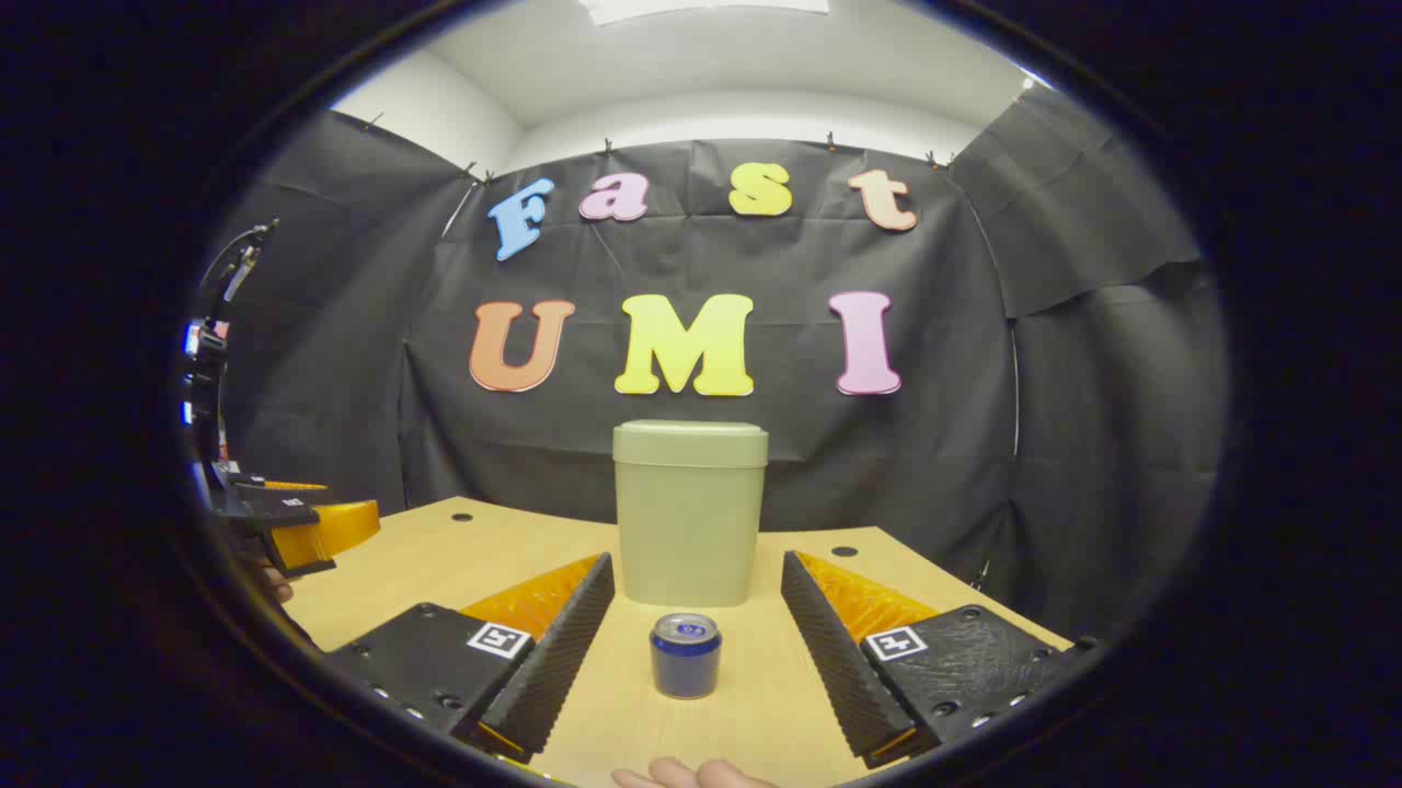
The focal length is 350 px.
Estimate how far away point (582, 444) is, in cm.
85.3
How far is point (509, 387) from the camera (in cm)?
85.8
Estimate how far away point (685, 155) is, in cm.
93.2
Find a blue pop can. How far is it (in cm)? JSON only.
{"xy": [687, 655], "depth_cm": 19.8}
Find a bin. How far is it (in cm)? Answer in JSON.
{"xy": [688, 514], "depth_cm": 42.7}
